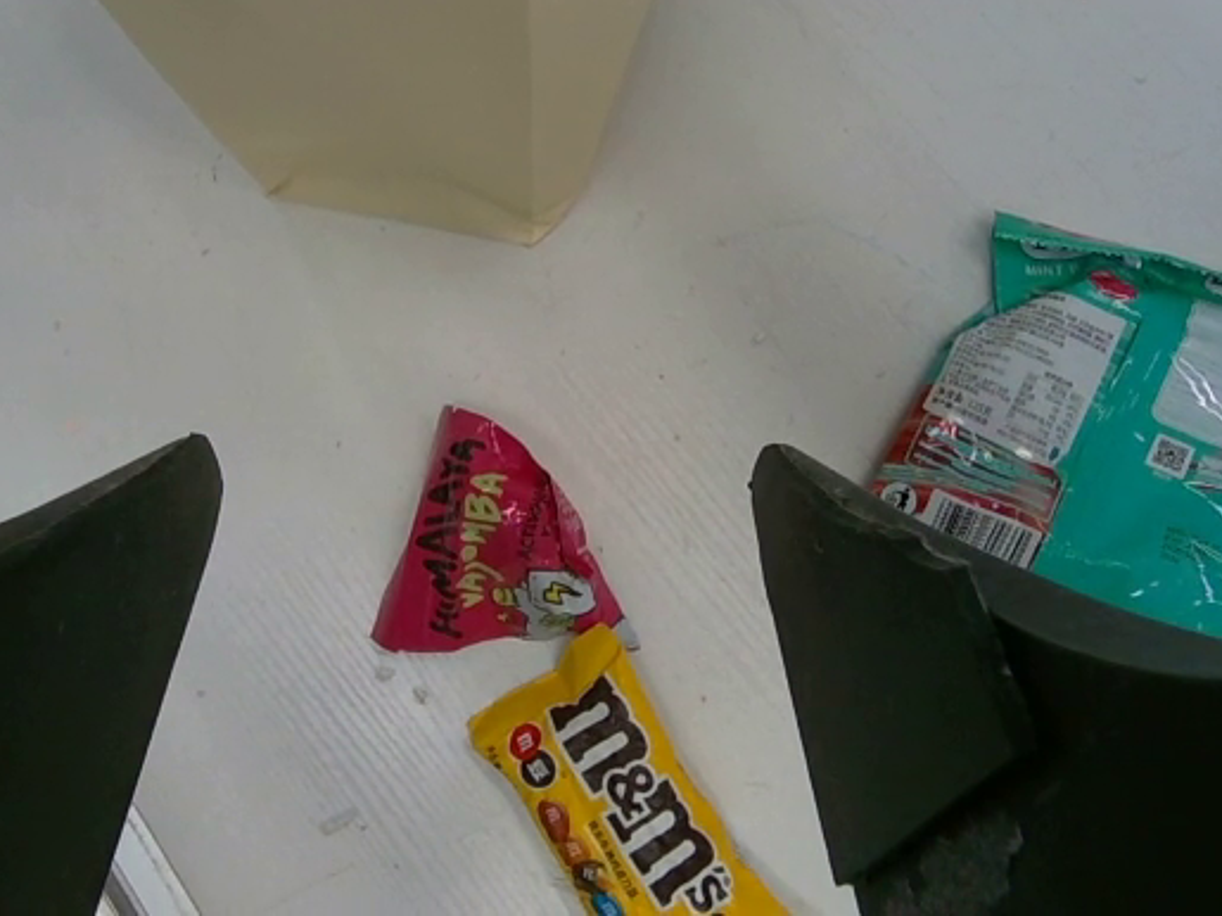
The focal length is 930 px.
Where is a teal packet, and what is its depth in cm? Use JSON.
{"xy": [1087, 435], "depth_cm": 31.5}
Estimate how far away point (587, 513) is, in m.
0.344
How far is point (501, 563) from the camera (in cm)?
31.2
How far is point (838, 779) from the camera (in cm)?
11.1
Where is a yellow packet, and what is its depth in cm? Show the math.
Position in the image: (577, 739)
Edge pixels: (556, 855), (687, 773)
Size in the image = sqrt((687 - 556)^2 + (855 - 773)^2) = 155 px
True size ≈ 5.1 cm
Depth = focal length * true size / size in the image = 930 * 5.1 / 155 = 30.6 cm
